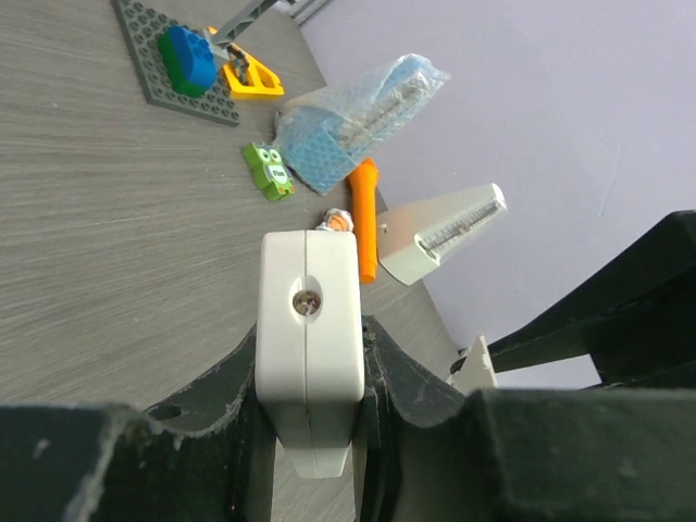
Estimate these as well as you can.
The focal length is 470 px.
[INFO] line length pixel x=220, y=421 to pixel x=47, y=314 (cm): 29.1
[INFO] pixel x=47, y=314 depth estimate (cm): 29.3
[INFO] deeper object, pixel x=568, y=96 vs pixel x=337, y=406: pixel x=568, y=96
[INFO] distance from camera to pixel x=140, y=119 (cm): 43.8
[INFO] pixel x=220, y=421 camera depth (cm): 6.2
[INFO] more distant of pixel x=250, y=127 / pixel x=252, y=383: pixel x=250, y=127
